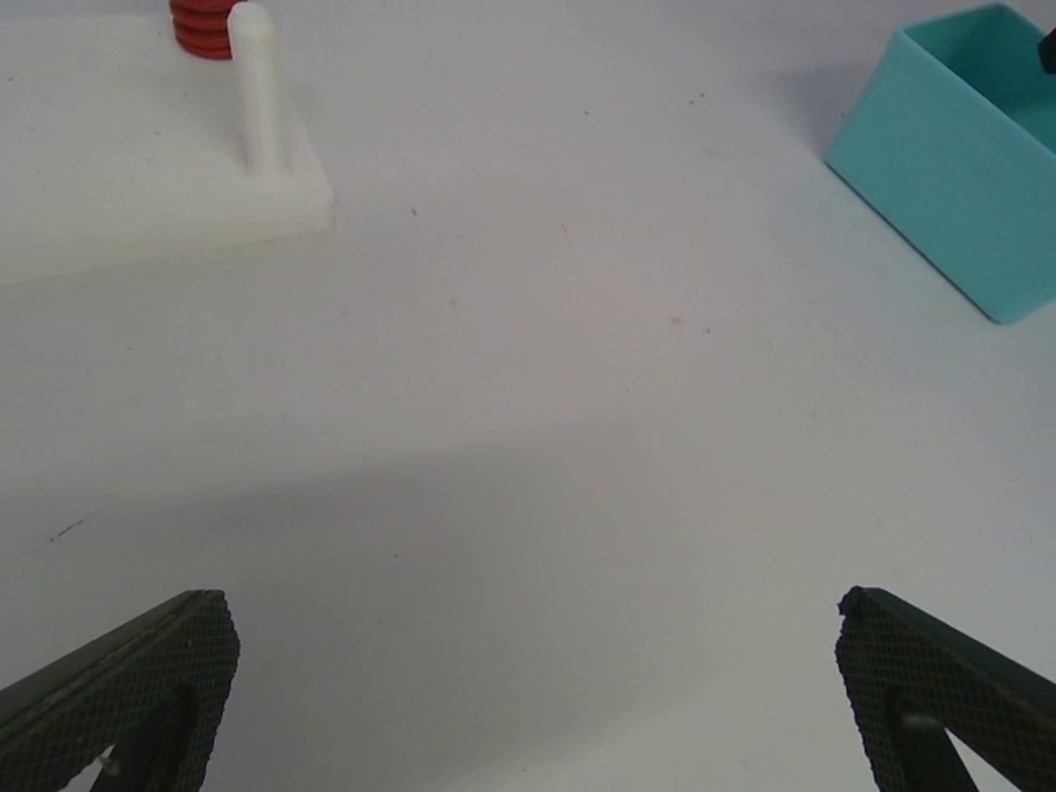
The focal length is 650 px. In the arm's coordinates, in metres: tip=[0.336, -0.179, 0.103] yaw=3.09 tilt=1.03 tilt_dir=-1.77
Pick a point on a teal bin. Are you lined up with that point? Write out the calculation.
Teal bin: at (944, 144)
Where the gripper would land if it went straight down: (447, 714)
Offset right in the image: about 0.209 m
Offset up in the image: about 0.236 m
Image right, in the arm's axes = (cos(yaw), sin(yaw)) = (cos(3.09), sin(3.09)) = (-0.999, 0.052)
Image up, in the arm's axes = (-sin(yaw), cos(yaw)) = (-0.052, -0.999)
Move = offset right * image right + offset up * image up = 0.209 * (-0.999, 0.052) + 0.236 * (-0.052, -0.999) = (-0.221, -0.225) m
Goal = tip + move = (0.336, -0.179) + (-0.221, -0.225) = (0.115, -0.404) m
Distance to move = sqrt((-0.221)^2 + (-0.225)^2) = 0.315 m
Lined up (within 0.02 m)? 0.315 >= 0.02, so no
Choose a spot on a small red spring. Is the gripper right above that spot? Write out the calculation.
Small red spring: at (195, 37)
Where the gripper would land if it went straight down: (447, 714)
Offset right in the image: about -0.117 m
Offset up in the image: about 0.233 m
Image right, in the arm's axes = (cos(yaw), sin(yaw)) = (cos(3.09), sin(3.09)) = (-0.999, 0.052)
Image up, in the arm's axes = (-sin(yaw), cos(yaw)) = (-0.052, -0.999)
Move = offset right * image right + offset up * image up = -0.117 * (-0.999, 0.052) + 0.233 * (-0.052, -0.999) = (0.105, -0.239) m
Goal = tip + move = (0.336, -0.179) + (0.105, -0.239) = (0.441, -0.418) m
Distance to move = sqrt(0.105^2 + (-0.239)^2) = 0.261 m
Lined up (within 0.02 m)? 0.261 >= 0.02, so no
